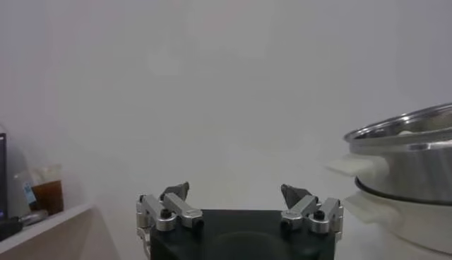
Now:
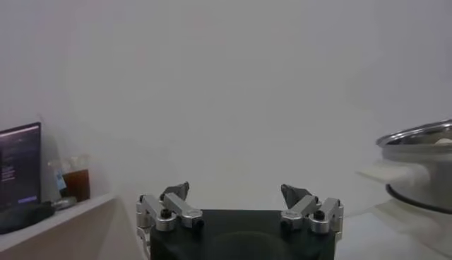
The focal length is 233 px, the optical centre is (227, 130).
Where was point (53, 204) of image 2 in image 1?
[20, 219]
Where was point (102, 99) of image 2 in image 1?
[72, 106]
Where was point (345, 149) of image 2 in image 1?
[320, 146]
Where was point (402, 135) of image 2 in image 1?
[368, 129]
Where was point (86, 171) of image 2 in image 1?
[58, 182]
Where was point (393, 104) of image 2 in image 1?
[362, 100]
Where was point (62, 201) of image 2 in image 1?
[31, 215]
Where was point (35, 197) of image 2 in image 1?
[2, 213]
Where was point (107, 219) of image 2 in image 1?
[84, 230]
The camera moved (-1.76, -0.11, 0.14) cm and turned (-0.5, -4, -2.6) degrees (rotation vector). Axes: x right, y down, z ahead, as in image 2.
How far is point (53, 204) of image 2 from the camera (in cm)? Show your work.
In image 1: (20, 219)
Lens distortion: small
Corrected for the turn = (20, 219) rotated by (0.5, 4, 2.6) degrees = (45, 203)
Parallax in x = 45 - 53 = -8 px, too small to triangulate
Estimated depth ≈ 53.4 cm
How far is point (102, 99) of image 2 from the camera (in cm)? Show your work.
In image 1: (72, 106)
Lens distortion: small
Corrected for the turn = (72, 106) rotated by (0.5, 4, 2.6) degrees = (96, 99)
Parallax in x = 96 - 102 = -6 px, too small to triangulate
Estimated depth ≈ 65.8 cm
